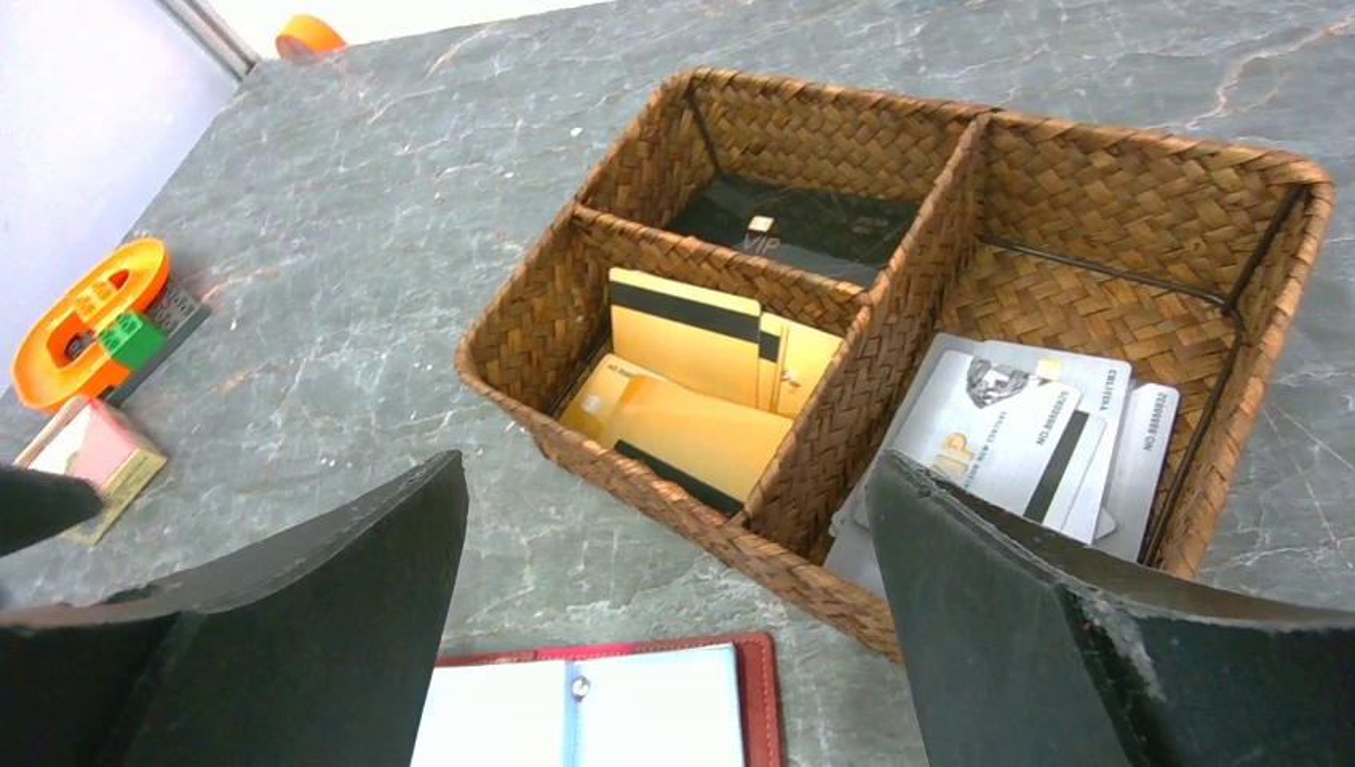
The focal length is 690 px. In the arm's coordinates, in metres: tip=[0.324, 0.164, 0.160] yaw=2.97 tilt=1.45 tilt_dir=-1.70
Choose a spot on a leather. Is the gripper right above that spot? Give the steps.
Leather: at (754, 651)
Where the gripper would land: (794, 621)
Offset right in the image ≈ -0.015 m
Offset up in the image ≈ -0.011 m
Image right, in the arm's axes = (cos(yaw), sin(yaw)) = (cos(2.97), sin(2.97)) = (-0.985, 0.171)
Image up, in the arm's axes = (-sin(yaw), cos(yaw)) = (-0.171, -0.985)
Move = offset right × image right + offset up × image up = -0.015 × (-0.985, 0.171) + (-0.011) × (-0.171, -0.985) = (0.017, 0.008) m
Goal = tip + move = (0.324, 0.164) + (0.017, 0.008) = (0.341, 0.172) m
Length of the move = √(0.017² + 0.008²) = 0.019 m
Lined up (within 0.02 m)? 0.019 < 0.02, so yes
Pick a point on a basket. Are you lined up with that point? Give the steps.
Basket: at (1108, 240)
Where the gripper would land: (794, 621)
Offset right in the image ≈ 0.146 m
Offset up in the image ≈ 0.133 m
Image right, in the arm's axes = (cos(yaw), sin(yaw)) = (cos(2.97), sin(2.97)) = (-0.985, 0.171)
Image up, in the arm's axes = (-sin(yaw), cos(yaw)) = (-0.171, -0.985)
Move = offset right × image right + offset up × image up = 0.146 × (-0.985, 0.171) + 0.133 × (-0.171, -0.985) = (-0.167, -0.106) m
Goal = tip + move = (0.324, 0.164) + (-0.167, -0.106) = (0.157, 0.058) m
Length of the move = √((-0.167)² + (-0.106)²) = 0.198 m
Lined up (within 0.02 m)? 0.198 ≥ 0.02, so no
